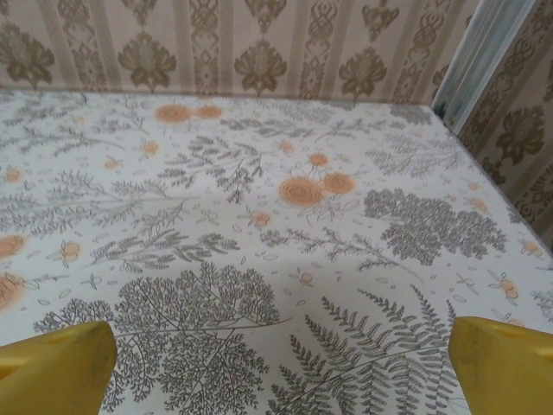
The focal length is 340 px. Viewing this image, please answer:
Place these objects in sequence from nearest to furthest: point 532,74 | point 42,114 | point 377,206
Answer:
point 377,206 < point 42,114 < point 532,74

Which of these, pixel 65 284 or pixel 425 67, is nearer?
pixel 65 284

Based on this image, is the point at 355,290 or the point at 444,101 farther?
the point at 444,101

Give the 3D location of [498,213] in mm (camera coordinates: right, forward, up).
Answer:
(217, 329, -7)

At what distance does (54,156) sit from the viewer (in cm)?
31.4

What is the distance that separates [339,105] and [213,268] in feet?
0.962

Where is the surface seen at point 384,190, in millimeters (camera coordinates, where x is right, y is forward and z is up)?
(104, 334, 16)

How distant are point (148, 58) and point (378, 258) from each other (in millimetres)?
361

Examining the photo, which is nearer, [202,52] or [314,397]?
[314,397]

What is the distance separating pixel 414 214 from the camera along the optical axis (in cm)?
31.5

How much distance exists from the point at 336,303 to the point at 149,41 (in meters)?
0.370

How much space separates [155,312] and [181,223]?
0.078m

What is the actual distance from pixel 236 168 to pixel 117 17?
0.232m

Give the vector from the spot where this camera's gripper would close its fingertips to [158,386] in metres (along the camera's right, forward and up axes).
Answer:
(-0.070, 0.099, -0.067)

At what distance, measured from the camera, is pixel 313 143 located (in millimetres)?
375

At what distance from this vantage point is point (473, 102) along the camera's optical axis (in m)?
0.475

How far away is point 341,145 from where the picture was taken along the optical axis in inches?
14.97

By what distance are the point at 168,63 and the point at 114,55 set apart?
0.063 m

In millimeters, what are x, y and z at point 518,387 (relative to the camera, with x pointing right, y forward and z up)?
(50, 69, -38)

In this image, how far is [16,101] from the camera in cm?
36.8

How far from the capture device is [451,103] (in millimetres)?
489

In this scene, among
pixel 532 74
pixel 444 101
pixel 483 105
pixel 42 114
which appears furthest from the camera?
pixel 444 101

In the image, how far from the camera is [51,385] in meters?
0.070

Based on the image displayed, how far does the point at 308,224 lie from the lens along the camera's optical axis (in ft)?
0.957

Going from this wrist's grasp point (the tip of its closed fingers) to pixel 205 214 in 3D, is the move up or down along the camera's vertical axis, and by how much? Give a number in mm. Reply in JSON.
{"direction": "up", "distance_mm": 29}

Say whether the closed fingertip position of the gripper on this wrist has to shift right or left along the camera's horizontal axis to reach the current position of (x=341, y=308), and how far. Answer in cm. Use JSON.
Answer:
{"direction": "right", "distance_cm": 4.3}

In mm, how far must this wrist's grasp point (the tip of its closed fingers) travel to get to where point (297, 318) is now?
144
